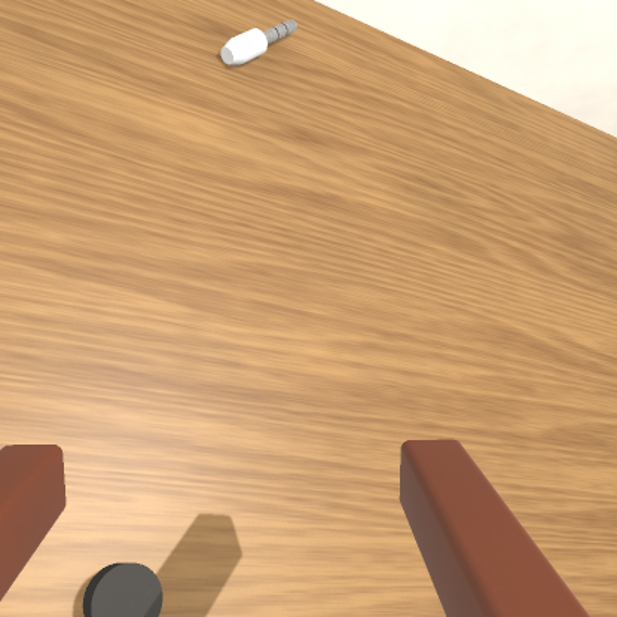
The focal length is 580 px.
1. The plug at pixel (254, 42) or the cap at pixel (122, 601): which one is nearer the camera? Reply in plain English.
The cap is in front.
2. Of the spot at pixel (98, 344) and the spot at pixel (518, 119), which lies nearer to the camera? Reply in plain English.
The spot at pixel (98, 344) is nearer the lens.
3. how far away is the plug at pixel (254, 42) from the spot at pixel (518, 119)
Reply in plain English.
The distance is about 19.6 cm.
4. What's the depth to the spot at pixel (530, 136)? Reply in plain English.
Somewhere near 38.0 cm.
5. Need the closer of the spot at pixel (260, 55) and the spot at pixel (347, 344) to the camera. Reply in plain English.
The spot at pixel (347, 344), I think.
